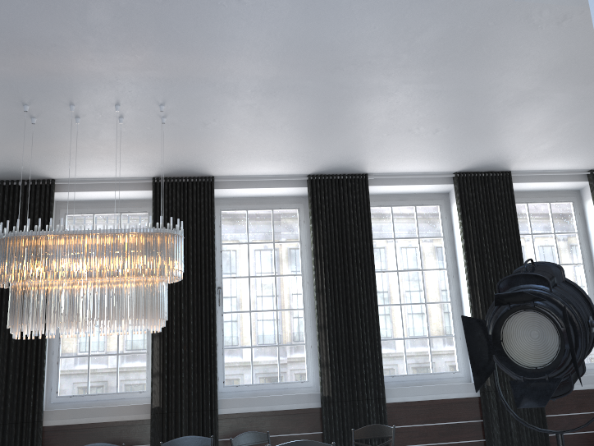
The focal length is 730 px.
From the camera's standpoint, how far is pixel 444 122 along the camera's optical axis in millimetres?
6036

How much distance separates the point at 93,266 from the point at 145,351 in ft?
7.83

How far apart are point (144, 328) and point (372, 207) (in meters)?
3.41

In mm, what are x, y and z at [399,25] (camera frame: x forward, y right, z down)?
(4322, 621, -1195)

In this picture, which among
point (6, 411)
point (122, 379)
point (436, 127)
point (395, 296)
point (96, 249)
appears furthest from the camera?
point (395, 296)

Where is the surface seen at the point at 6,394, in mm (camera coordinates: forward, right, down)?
(6580, -2526, 1484)

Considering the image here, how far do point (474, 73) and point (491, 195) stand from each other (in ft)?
8.67

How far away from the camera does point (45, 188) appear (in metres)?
7.04

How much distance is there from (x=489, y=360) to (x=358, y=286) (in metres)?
5.04

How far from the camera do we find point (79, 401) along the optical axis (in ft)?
23.0

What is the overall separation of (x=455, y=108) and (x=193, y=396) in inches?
136

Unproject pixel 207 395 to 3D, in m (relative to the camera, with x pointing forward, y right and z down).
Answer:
(6.76, -0.81, 1.55)

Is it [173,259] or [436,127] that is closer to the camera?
[173,259]

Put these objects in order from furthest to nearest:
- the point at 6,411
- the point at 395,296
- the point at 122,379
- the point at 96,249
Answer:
the point at 395,296
the point at 122,379
the point at 6,411
the point at 96,249

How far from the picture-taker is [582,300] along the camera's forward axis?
7.22ft

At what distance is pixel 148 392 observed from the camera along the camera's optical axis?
23.2ft

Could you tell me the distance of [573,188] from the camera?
26.3 ft

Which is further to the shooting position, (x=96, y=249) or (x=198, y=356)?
(x=198, y=356)

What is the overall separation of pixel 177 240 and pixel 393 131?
7.05ft

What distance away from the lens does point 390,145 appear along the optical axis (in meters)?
6.55

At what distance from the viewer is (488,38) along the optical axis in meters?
4.54

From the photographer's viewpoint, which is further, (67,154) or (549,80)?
(67,154)

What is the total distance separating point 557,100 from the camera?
566 cm
